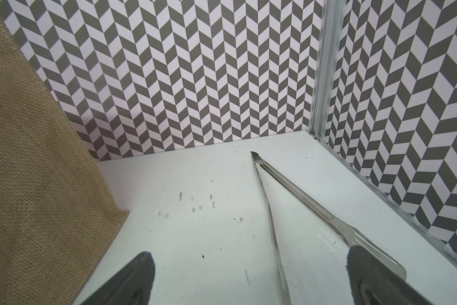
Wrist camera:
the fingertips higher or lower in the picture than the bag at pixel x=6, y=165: lower
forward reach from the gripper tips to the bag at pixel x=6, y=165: 8 cm
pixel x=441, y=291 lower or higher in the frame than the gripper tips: lower
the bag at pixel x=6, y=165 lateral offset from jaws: 20 cm left
